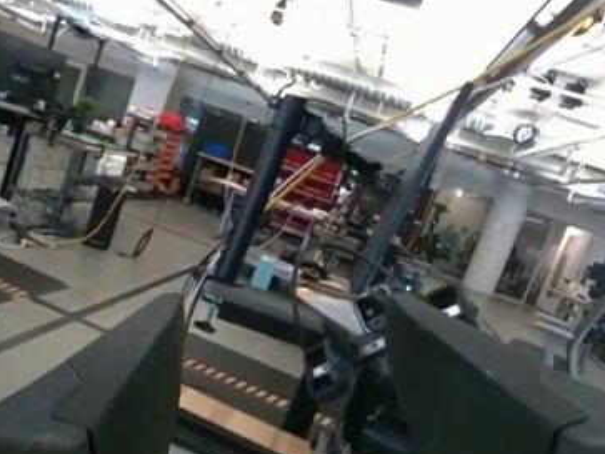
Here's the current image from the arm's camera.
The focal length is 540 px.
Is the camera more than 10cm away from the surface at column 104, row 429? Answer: no
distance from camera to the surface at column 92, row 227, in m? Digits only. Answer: 4.362
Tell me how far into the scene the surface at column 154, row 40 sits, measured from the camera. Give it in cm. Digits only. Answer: 453.0
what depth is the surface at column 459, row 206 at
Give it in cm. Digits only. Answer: 496.8
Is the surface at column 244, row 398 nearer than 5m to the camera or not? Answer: yes
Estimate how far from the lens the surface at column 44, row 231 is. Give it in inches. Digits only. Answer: 162.8
